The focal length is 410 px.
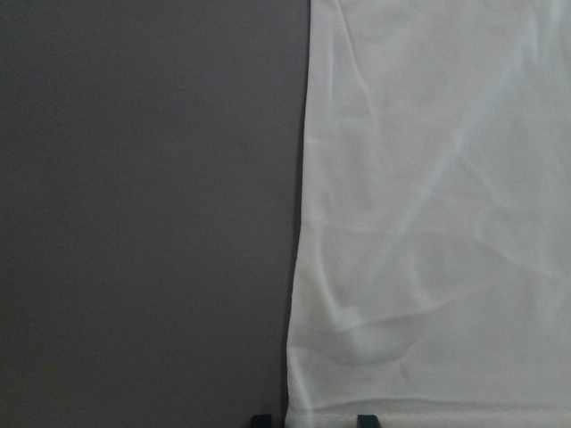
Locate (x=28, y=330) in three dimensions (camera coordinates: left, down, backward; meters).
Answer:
(0.093, 0.041, -0.149)

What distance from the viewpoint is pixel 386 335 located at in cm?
16.4

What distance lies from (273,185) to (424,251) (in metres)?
0.067

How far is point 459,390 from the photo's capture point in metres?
0.166

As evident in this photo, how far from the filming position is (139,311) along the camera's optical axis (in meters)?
0.154

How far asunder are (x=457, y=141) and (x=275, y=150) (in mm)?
77

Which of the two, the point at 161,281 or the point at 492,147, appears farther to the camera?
the point at 492,147

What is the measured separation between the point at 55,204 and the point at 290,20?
11.6 cm

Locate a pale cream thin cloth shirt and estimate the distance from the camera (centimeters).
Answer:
(437, 214), 17.1 centimeters

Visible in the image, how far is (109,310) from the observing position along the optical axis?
0.153m

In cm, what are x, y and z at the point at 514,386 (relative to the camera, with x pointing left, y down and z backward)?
(-9.3, 7.0, -16.9)

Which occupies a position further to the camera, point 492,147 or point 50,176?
point 492,147

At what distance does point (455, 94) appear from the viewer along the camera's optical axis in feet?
0.577

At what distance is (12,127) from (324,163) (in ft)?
0.387

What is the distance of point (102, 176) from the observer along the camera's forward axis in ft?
0.511

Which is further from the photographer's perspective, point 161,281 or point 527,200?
point 527,200

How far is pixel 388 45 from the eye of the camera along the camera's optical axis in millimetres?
173

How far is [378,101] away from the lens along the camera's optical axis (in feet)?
0.561
